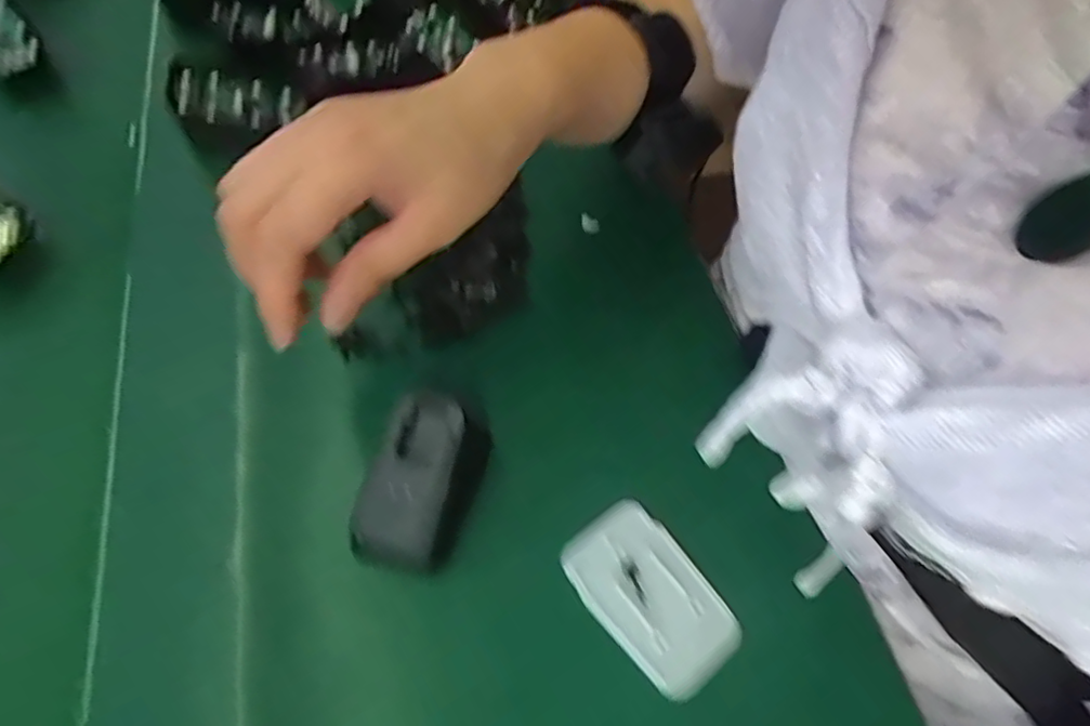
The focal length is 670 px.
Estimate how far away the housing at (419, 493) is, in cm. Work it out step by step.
Endpoints: (457, 398), (385, 567)
Physical size ≈ 7.8 cm
Size in pixels = √((457 - 385)² + (567 - 398)²) = 184 px
Distance = focal length · physical size / size in pixels = 670 · 7.8 / 184 = 28.4 cm
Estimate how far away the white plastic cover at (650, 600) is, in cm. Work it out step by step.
Endpoints: (588, 524), (712, 676)
Physical size ≈ 8.2 cm
Size in pixels = √((712 - 588)² + (676 - 524)²) = 196 px
Distance = focal length · physical size / size in pixels = 670 · 8.2 / 196 = 28.0 cm
